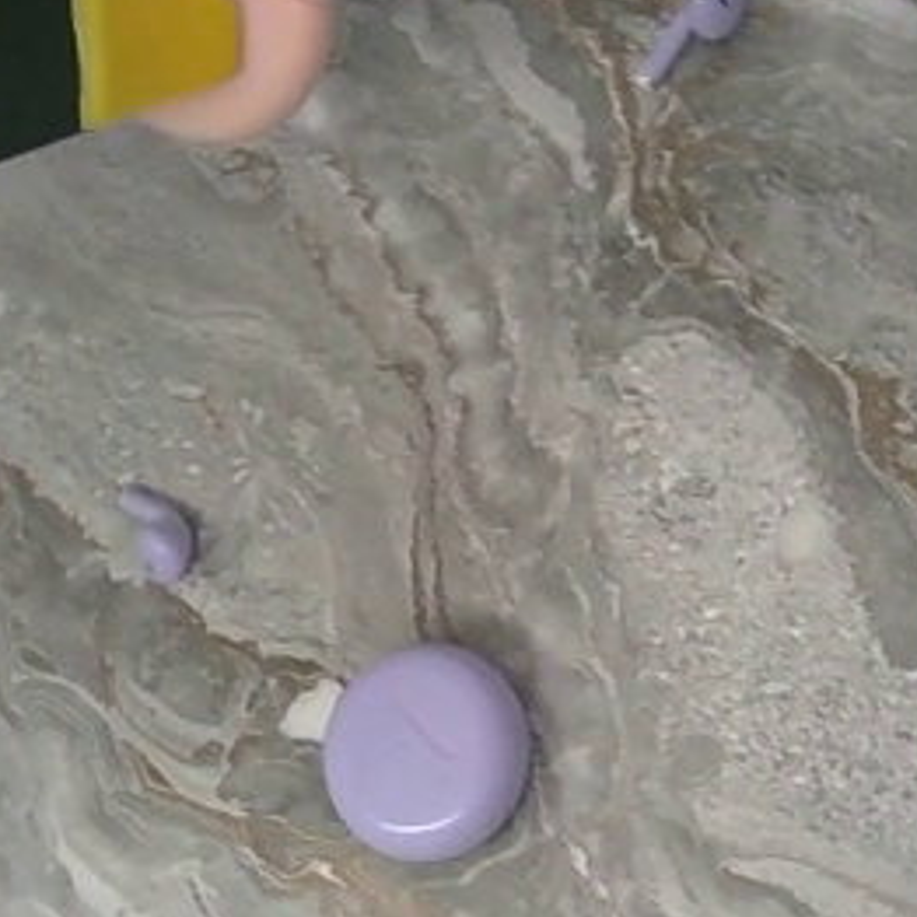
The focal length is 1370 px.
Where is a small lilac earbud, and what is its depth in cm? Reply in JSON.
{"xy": [715, 8], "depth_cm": 33.0}
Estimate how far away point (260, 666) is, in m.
0.35
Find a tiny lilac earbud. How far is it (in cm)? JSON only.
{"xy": [169, 533], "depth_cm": 35.8}
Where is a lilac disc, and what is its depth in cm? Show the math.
Pixel: (425, 743)
Edge pixels: (427, 645), (427, 859)
Span in pixels = 859 - 645 = 214 px
Actual span ≈ 4.8 cm
Distance = focal length × actual span / span in pixels = 1370 × 4.8 / 214 = 30.7 cm
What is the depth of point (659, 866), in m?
0.30
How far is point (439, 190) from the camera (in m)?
0.36
